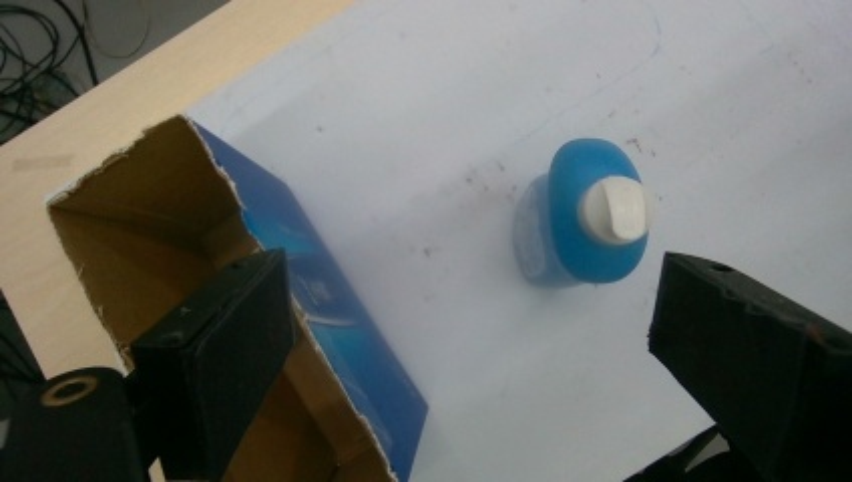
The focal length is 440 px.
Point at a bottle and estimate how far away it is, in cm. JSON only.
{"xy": [583, 215], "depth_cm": 21.2}
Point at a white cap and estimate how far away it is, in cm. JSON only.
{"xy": [615, 203], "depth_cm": 19.8}
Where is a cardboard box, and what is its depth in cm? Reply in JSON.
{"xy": [179, 207], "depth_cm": 34.1}
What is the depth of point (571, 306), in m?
0.389
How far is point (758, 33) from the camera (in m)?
0.399
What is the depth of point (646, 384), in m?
0.379
